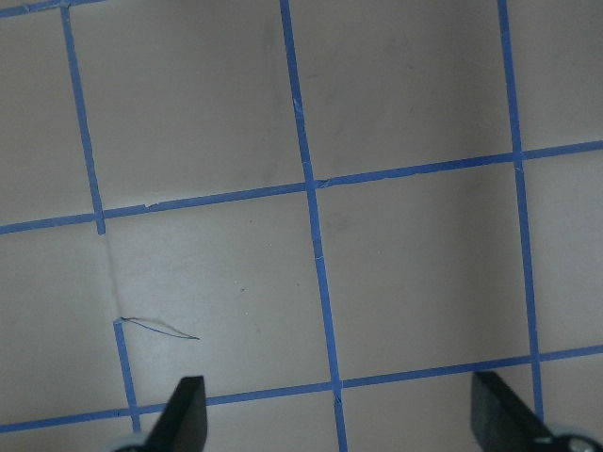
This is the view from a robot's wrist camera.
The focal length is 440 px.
Q1. From where this photo was taken, how far away is the spot at (348, 87)?
A1. I'd estimate 49 cm.

Q2. Estimate depth: the spot at (135, 122).
A2. Depth: 49 cm.

Q3. need distance the spot at (36, 212) to the spot at (343, 382)
A3. approx 41 cm

Q4. how far is it the spot at (135, 122) to the spot at (348, 87)
A4. Close to 24 cm.

Q5. Is distance camera to the spot at (36, 212) smaller than 26 cm?
A5. No

Q6. Report the depth value at the spot at (487, 258).
A6. 51 cm, roughly.

Q7. Distance of the spot at (208, 113) from the lens?
A7. Its depth is about 49 cm.

